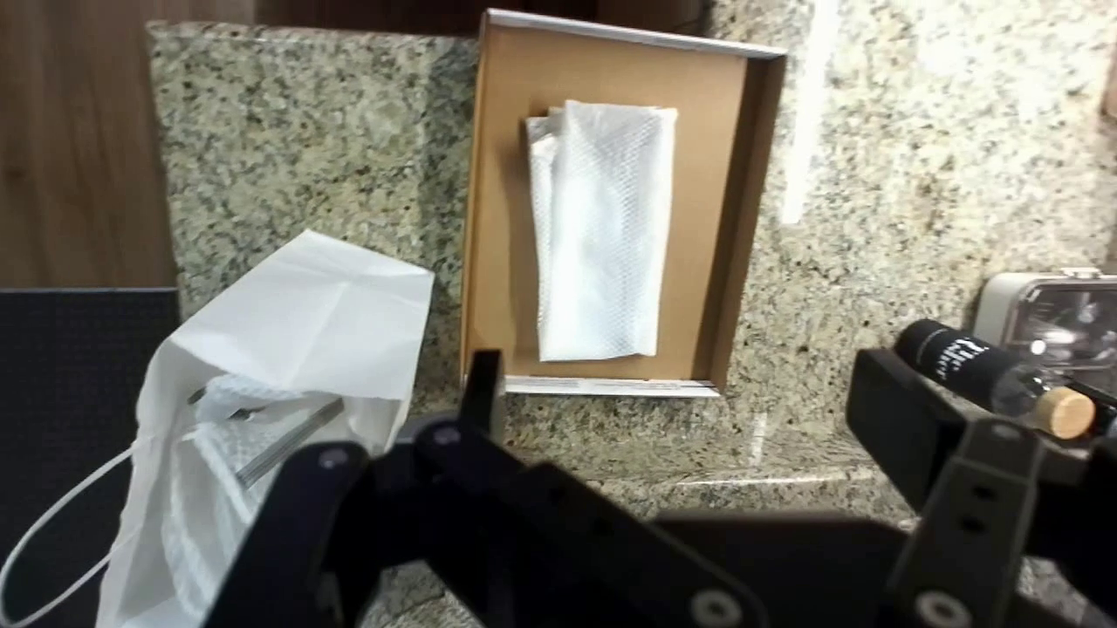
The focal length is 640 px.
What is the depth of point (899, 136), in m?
0.772
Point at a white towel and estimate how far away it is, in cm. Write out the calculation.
Position in the image: (603, 145)
Edge pixels: (602, 105), (602, 358)
Size in the image = 358 − 105 = 253 px
Physical size ≈ 27.3 cm
Distance from the camera = focal length × physical size ÷ size in the image = 640 × 27.3 ÷ 253 = 69.1 cm
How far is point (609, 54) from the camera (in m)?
0.683
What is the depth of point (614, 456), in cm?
82.3
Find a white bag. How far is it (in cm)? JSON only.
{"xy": [297, 347], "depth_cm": 42.6}
